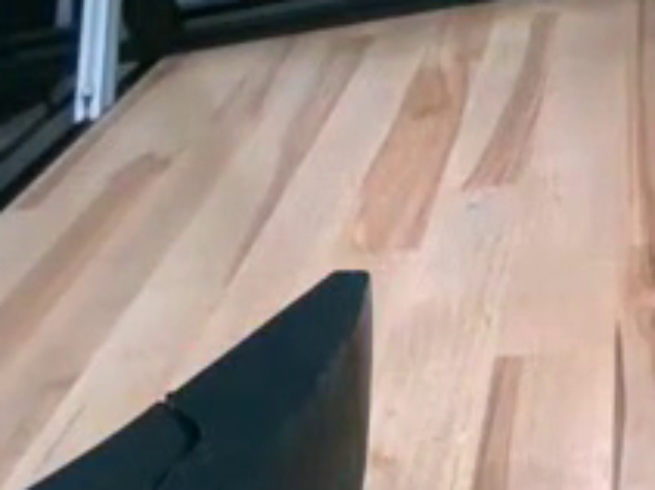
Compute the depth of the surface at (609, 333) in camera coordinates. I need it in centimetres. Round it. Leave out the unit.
36
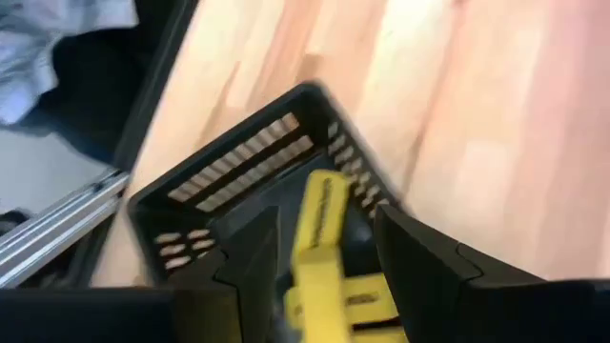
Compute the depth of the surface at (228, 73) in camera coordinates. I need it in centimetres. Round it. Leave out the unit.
22
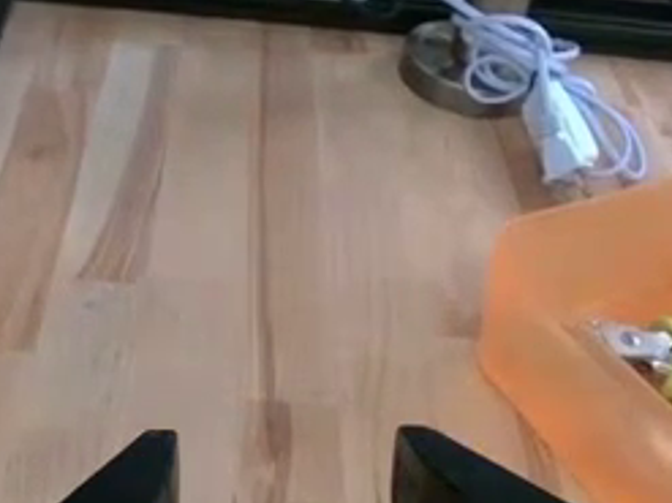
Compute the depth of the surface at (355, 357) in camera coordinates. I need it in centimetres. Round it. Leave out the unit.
40
